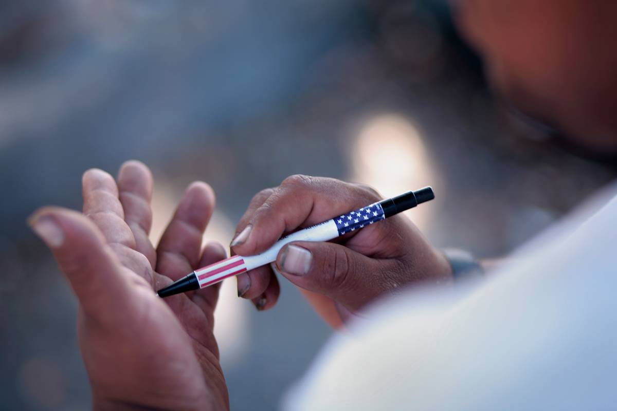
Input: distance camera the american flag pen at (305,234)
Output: 37.7 cm
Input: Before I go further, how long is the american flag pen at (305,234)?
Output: 13.6 cm
